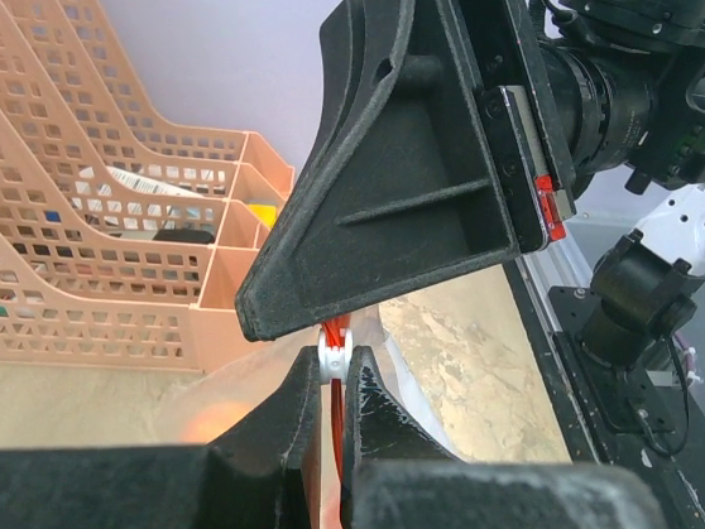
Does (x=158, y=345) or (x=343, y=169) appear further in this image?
(x=158, y=345)

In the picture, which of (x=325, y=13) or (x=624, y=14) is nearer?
(x=624, y=14)

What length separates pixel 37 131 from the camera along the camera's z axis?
18.80 inches

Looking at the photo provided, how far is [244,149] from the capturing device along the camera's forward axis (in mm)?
621

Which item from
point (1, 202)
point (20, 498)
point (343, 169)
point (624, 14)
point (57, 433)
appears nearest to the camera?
point (20, 498)

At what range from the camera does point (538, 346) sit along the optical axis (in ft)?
1.790

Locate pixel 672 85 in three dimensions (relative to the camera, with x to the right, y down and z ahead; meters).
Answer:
(0.146, -0.082, 0.219)

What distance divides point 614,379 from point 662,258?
0.143 meters

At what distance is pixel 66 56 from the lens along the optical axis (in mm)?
511

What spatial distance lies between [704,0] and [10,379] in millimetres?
543

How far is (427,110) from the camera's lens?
0.154 meters

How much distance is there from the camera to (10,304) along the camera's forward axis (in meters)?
0.403

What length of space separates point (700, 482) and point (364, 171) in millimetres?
478

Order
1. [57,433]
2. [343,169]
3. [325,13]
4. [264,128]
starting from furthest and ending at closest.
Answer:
[264,128] → [325,13] → [57,433] → [343,169]

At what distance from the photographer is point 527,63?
0.147m

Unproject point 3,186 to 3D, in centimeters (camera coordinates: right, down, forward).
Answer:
(-29.7, -6.7, 42.4)

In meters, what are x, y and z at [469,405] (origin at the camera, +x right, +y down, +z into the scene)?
(0.114, 0.138, 0.473)

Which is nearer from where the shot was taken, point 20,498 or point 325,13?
point 20,498

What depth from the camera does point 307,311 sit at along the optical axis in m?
0.125

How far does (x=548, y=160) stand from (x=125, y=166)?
1.843 ft

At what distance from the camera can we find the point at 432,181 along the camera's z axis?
15.1 centimetres

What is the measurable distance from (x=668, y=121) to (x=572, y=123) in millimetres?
84

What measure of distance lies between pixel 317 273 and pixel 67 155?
1.547 feet
